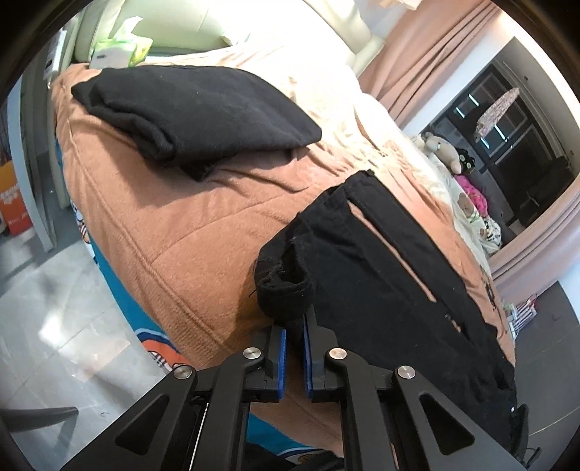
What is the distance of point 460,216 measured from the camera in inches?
43.27

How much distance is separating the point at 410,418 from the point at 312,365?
0.041 meters

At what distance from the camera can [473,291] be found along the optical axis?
50.4 centimetres

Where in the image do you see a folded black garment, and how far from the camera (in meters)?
[189,112], 0.142 meters

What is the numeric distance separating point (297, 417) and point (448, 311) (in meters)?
0.327

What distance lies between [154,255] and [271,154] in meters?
0.188

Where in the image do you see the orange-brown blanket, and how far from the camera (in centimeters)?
(174, 232), 12.9 centimeters

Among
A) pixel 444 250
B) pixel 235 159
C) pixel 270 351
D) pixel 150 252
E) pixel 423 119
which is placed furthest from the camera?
pixel 423 119

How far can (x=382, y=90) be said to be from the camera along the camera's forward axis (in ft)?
3.829

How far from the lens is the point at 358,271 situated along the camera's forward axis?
0.203m

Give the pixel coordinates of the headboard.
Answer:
(217,21)

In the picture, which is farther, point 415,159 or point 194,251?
point 415,159

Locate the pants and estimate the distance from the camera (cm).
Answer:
[285, 294], 9.9 cm

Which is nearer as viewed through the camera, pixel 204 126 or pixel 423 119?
pixel 204 126

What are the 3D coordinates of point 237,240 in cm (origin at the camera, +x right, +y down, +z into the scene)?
(-3.9, -0.6, 15.6)

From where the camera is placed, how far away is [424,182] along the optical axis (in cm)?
81.4

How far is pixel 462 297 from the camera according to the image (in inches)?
15.32

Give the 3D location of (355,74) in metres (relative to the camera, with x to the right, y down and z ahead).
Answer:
(0.454, -1.228, 1.162)

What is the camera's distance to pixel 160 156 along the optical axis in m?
0.111

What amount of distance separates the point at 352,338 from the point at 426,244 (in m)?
0.381

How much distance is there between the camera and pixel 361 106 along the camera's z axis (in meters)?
0.683
